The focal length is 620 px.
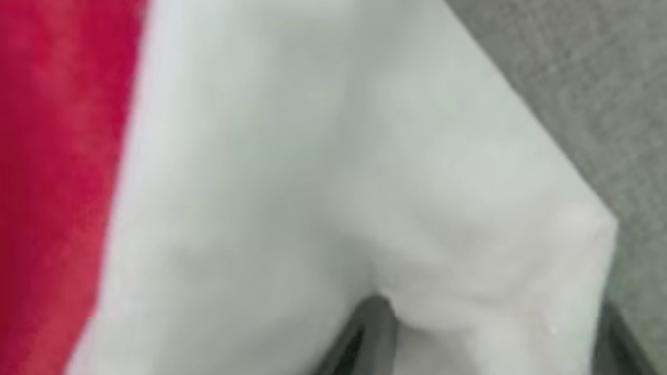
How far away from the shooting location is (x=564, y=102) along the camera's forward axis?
0.081 m

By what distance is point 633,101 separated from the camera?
0.080 meters

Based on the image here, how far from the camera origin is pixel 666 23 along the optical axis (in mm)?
80

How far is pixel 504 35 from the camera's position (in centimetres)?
8.2

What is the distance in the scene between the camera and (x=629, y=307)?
81 mm
